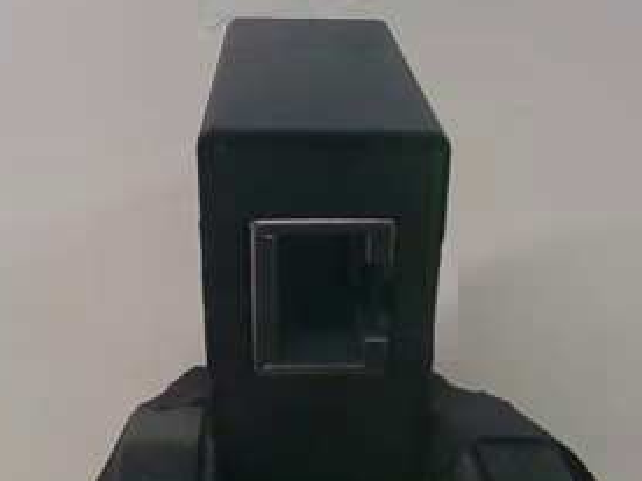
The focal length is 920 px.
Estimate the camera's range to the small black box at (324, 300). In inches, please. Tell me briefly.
It's roughly 3.2 inches from the lens.
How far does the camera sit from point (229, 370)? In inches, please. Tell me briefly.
Close to 3.2 inches.
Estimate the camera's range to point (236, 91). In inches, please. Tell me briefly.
Roughly 3.3 inches from the viewpoint.
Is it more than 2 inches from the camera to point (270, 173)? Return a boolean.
true
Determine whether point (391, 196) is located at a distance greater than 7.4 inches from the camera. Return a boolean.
false
